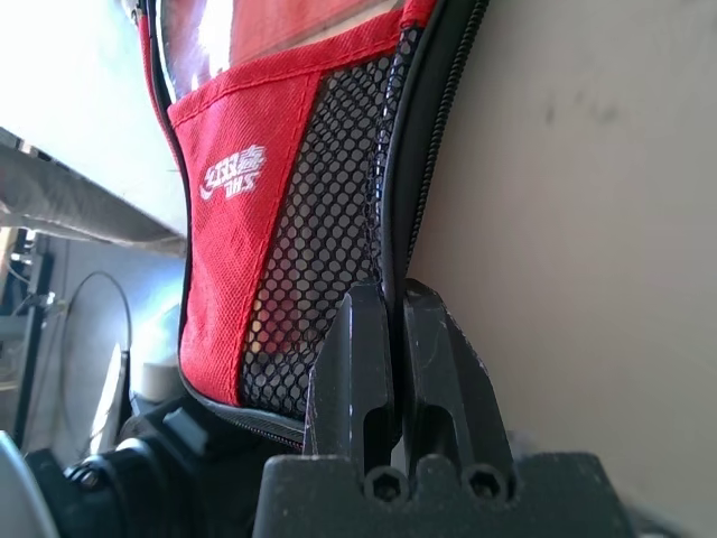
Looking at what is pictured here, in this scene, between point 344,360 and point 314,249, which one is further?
point 314,249

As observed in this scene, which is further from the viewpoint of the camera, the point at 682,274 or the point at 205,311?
the point at 205,311

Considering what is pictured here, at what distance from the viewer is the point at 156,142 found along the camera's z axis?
0.253 meters

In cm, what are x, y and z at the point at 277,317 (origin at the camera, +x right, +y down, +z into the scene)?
(-2.3, 1.5, 13.5)

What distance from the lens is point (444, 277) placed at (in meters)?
0.147

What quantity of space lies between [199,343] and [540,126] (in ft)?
0.431

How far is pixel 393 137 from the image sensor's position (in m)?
0.120

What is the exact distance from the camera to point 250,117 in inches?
5.92

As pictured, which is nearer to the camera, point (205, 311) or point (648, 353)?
point (648, 353)

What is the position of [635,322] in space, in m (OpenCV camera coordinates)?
(0.073, 0.014, 0.113)

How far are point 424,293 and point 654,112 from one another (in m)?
0.078

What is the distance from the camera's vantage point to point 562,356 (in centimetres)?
12.2

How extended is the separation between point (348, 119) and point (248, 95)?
41mm

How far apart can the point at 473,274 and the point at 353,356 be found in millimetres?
65

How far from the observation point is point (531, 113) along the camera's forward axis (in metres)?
0.136

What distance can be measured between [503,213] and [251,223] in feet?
0.263

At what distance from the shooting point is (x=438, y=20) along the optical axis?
125 millimetres

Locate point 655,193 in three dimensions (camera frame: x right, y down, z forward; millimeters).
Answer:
(79, -20, 114)

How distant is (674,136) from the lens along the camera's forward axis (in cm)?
11.3

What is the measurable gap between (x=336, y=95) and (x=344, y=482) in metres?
0.117

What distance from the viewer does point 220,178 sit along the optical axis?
15.6 centimetres
